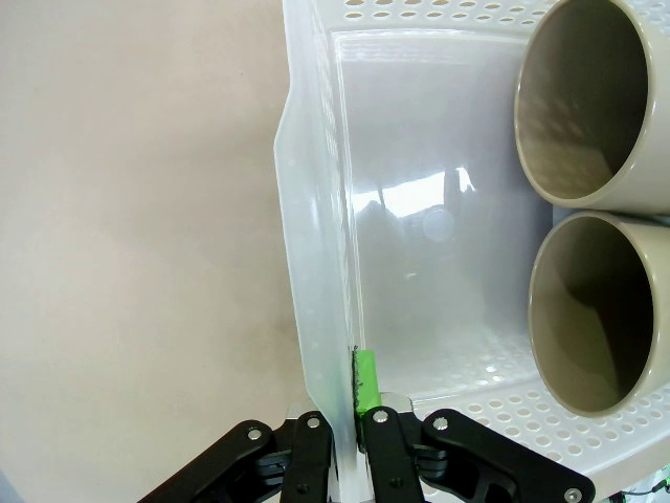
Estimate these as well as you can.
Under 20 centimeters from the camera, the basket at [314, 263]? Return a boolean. True
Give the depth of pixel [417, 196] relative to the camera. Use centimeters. The depth is 17.1 centimeters.
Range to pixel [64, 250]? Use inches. Roughly 7.1 inches from the viewpoint.
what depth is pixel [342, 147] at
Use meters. Roughly 0.165 meters from the viewpoint.
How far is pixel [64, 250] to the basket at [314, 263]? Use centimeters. Best guess: 17.3 centimeters.
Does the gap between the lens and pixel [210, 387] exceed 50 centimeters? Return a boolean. False
